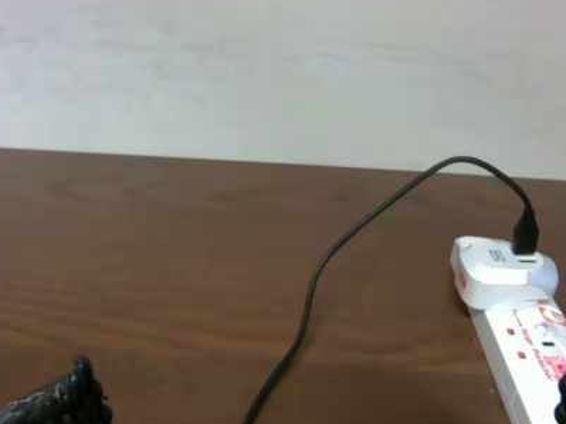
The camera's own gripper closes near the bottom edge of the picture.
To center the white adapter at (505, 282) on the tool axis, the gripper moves 0.13 m to the right and 0.10 m down.
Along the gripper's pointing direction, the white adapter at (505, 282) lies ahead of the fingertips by 0.22 m.
